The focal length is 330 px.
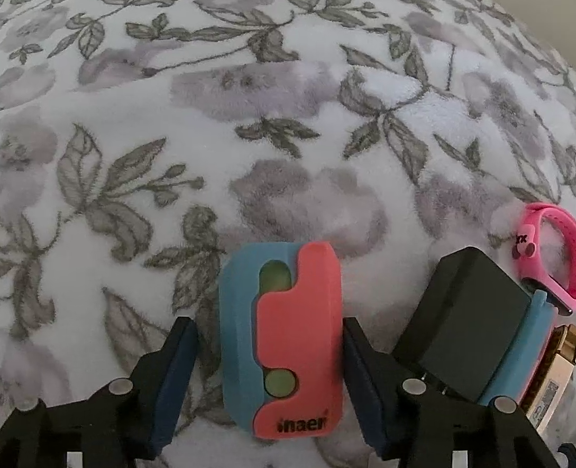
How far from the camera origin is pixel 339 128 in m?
0.153

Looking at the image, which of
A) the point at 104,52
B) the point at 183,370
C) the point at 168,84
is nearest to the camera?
the point at 183,370

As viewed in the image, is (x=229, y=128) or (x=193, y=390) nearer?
(x=193, y=390)

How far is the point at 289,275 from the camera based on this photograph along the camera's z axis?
10.9 centimetres

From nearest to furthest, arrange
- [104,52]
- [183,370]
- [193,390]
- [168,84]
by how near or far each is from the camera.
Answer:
[183,370] < [193,390] < [168,84] < [104,52]

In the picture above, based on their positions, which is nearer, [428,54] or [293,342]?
[293,342]

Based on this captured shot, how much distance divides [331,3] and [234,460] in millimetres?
270

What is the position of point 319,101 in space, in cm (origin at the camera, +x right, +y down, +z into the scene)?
(1.7, -6.6, 15.3)

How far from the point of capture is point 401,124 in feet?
0.513

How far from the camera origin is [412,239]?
0.142m

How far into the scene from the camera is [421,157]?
0.500ft

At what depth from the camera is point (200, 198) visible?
0.447ft

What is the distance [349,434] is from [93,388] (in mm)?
110

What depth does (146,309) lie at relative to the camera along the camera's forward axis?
4.76 inches

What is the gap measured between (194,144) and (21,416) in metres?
0.129

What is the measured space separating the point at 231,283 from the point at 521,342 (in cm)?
12.0

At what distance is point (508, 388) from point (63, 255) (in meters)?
0.198

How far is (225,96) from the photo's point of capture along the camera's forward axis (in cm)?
14.1

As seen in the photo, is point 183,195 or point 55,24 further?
point 55,24

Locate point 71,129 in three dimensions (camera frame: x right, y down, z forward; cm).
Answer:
(-11.0, -5.5, 13.4)

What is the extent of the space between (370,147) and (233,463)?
6.10 inches

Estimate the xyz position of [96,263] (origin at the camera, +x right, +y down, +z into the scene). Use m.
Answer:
(-0.083, 0.013, 0.123)

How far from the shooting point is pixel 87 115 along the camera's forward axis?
134 millimetres
